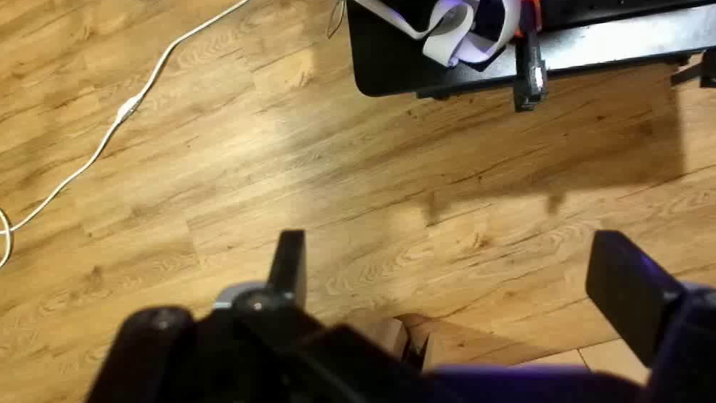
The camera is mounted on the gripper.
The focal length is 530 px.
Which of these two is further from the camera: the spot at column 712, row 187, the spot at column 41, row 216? The spot at column 41, row 216.
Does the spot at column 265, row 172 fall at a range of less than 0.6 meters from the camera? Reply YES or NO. NO.
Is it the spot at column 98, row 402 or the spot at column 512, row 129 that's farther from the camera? The spot at column 512, row 129.
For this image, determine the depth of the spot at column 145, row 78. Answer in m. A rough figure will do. 1.4 meters.
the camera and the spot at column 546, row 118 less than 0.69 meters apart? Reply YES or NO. NO.
